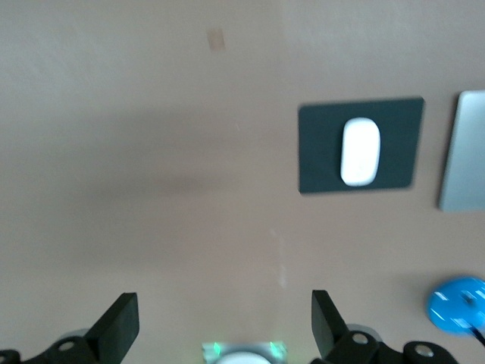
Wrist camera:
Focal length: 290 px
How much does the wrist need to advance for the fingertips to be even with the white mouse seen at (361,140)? 33.3 cm.
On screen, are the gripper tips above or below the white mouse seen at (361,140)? Below.
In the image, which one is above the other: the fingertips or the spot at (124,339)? The fingertips.
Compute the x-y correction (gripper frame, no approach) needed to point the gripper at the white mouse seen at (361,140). Right by 20.3 cm, up by 10.8 cm.
